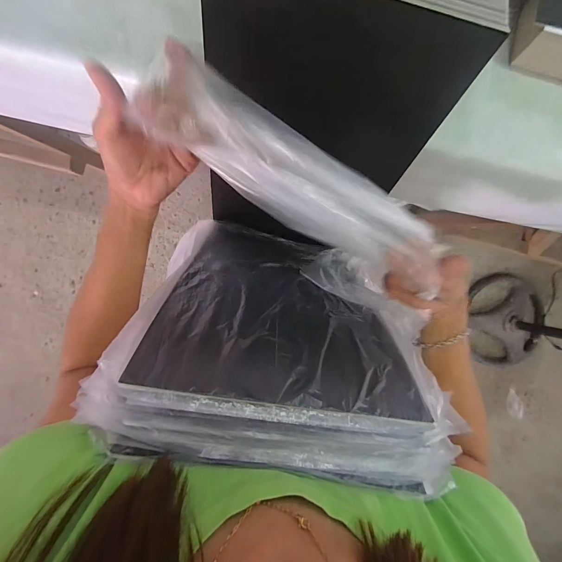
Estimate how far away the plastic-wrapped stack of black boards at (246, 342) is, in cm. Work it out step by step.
Edges: (92, 374), (467, 429)
Actual size ≈ 48.2 cm
Apparent size = √((467 - 92)² + (429 - 374)²) = 379 px
Focal length ≈ 300 px
Depth = focal length × actual size / apparent size = 300 × 48.2 / 379 = 38.2 cm
